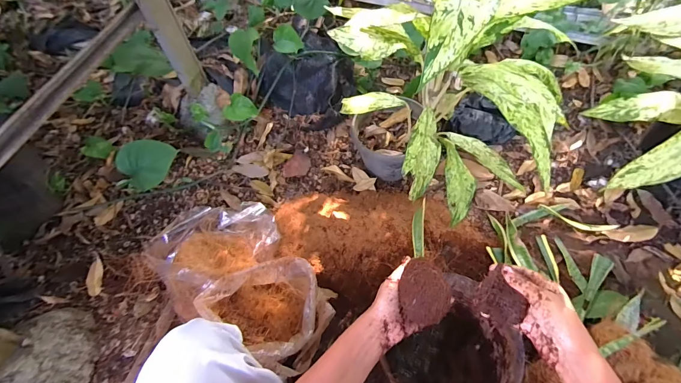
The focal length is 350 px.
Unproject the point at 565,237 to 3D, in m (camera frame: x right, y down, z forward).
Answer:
(0.626, 0.128, 0.965)

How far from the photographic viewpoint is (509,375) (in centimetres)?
61.3

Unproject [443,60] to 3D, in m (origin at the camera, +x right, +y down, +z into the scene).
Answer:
(0.157, -0.199, 0.530)

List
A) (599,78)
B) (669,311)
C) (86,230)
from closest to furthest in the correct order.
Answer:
(669,311)
(86,230)
(599,78)

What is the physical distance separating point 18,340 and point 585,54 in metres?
1.72

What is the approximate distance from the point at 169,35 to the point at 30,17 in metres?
0.95

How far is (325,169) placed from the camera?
3.706 feet

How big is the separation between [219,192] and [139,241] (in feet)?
0.85

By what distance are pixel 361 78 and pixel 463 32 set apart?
715mm

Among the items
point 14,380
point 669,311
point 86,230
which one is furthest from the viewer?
point 86,230

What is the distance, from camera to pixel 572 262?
3.010ft

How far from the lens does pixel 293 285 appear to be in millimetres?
796

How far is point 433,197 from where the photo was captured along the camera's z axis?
3.429 feet

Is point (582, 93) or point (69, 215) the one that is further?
point (582, 93)

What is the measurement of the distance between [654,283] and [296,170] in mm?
1007

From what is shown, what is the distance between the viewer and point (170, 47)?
96.7 cm

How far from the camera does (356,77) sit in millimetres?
1210

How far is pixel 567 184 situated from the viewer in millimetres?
1042

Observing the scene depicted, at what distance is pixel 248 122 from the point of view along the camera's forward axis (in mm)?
1152

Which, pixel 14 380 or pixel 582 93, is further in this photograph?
pixel 582 93

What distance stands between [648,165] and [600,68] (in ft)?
1.73

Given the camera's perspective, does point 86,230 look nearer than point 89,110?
Yes

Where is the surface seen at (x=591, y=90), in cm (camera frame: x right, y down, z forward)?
(81.3, -32.5, 112.5)
